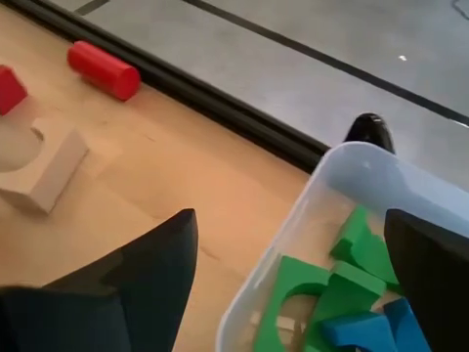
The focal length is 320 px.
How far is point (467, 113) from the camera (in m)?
1.58
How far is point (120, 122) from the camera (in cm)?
27.6
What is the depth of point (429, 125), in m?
1.51
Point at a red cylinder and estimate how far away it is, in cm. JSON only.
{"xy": [110, 73], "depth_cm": 27.2}
